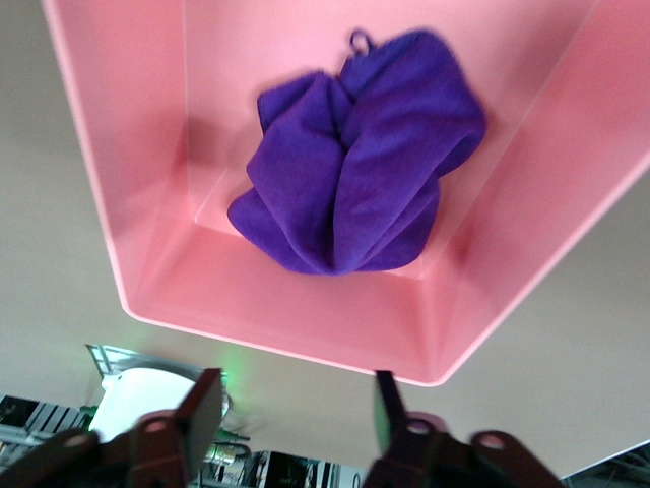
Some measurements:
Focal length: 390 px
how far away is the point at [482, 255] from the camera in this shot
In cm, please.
26.8 centimetres.
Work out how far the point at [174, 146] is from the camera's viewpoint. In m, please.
0.272 metres.
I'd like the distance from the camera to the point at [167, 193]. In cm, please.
28.4 centimetres.
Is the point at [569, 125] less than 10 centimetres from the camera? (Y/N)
N.
